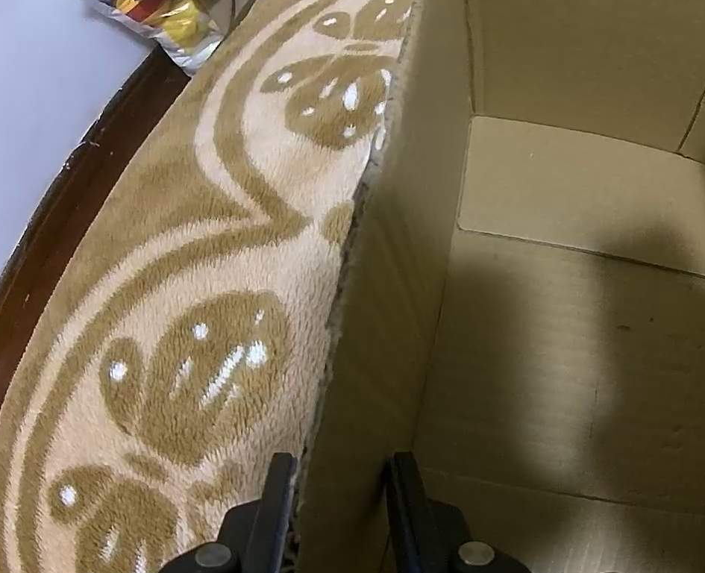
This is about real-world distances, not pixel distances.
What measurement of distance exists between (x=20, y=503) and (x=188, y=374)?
5.76 inches

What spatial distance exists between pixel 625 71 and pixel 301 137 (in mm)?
176

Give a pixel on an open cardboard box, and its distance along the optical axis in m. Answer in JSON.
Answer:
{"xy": [611, 48], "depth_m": 0.148}

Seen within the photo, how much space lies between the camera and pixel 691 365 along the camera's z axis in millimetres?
146

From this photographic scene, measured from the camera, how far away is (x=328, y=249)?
21.5cm

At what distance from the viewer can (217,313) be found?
21.8 cm

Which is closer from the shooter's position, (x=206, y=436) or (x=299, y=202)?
(x=206, y=436)

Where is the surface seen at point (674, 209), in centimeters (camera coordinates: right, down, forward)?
(14.7, -4.1, 17.2)

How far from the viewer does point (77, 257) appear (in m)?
0.273

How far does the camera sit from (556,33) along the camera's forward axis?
5.95 inches

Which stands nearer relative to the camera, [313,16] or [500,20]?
[500,20]

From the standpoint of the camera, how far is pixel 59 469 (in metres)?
0.203

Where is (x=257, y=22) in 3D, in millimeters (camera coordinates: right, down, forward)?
(-79, -233, 348)

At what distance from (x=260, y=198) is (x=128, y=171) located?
0.431 ft

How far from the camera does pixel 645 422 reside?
142 mm

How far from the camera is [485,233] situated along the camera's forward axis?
18.6 centimetres

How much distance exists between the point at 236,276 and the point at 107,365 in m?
0.089

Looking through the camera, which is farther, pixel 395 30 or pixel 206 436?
pixel 395 30
